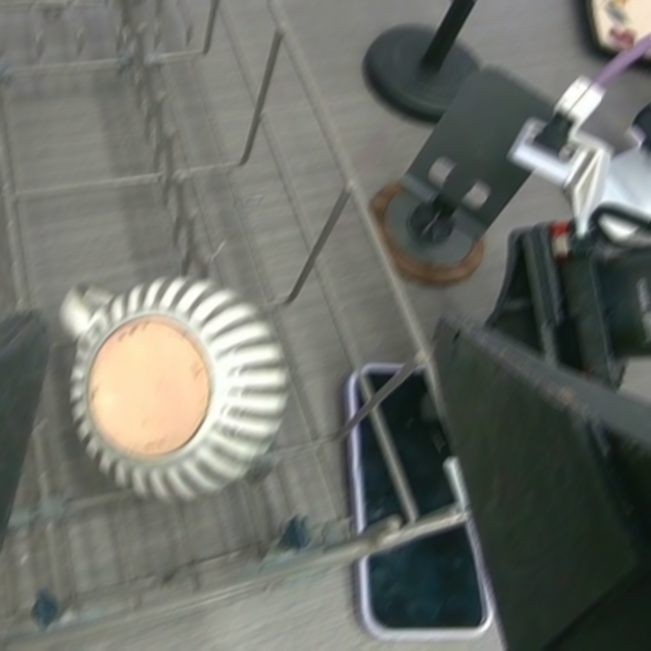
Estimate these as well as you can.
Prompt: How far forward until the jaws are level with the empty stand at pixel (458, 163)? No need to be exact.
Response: I'd say 24 cm.

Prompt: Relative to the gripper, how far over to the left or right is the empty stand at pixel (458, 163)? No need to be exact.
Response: Probably 14 cm right.

